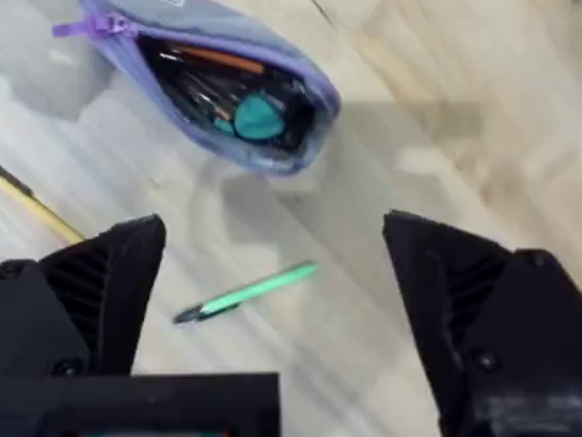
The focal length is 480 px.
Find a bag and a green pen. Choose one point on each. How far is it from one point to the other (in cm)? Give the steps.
Bag: at (206, 74), depth ≈ 39.1 cm
Green pen: at (244, 291), depth ≈ 45.0 cm
Offset across the image ≈ 18.9 cm
Depth offset = 45.0 - 39.1 = 5.9 cm
Straight-line distance = √(offset across the image² + depth offset²) = √(18.9² + 5.9²) = 19.8 cm
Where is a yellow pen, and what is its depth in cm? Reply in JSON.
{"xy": [28, 200], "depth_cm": 44.0}
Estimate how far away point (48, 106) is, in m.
0.429
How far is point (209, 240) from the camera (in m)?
0.447
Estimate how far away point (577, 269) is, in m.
0.440
